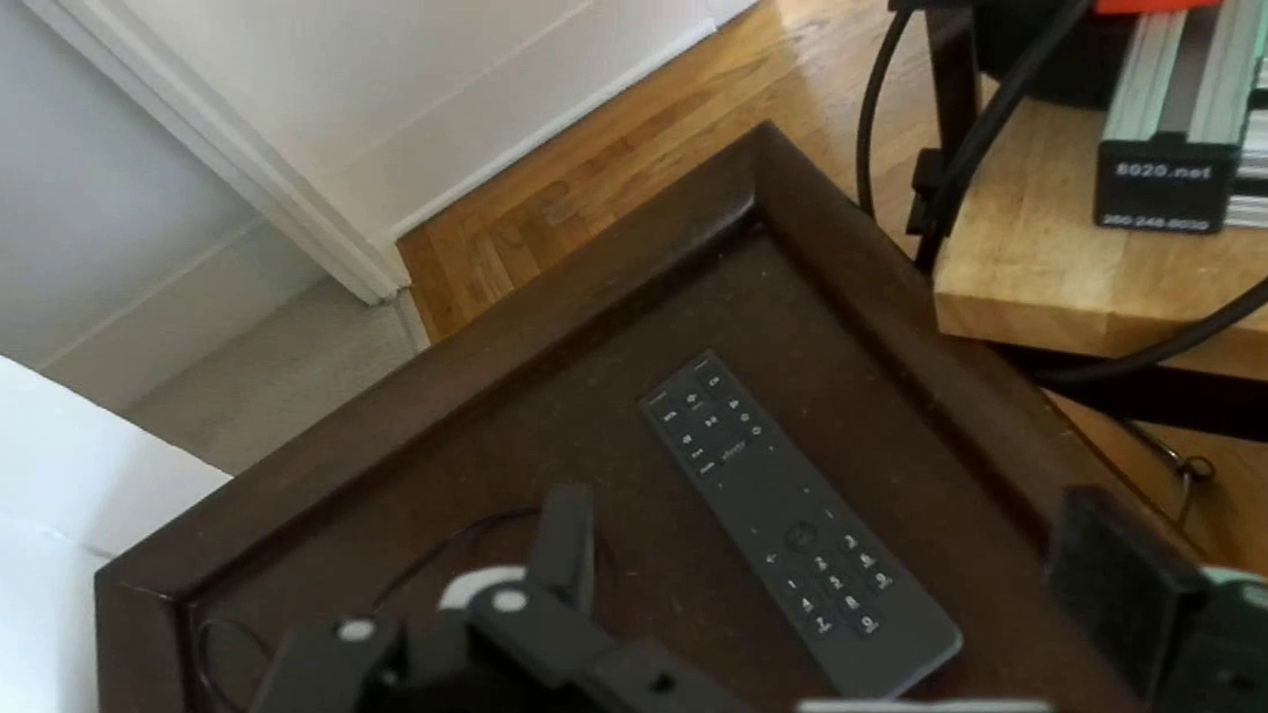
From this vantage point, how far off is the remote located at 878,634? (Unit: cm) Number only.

30.0

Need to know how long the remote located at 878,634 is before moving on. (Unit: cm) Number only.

16.0

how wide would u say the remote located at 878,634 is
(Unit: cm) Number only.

4.3

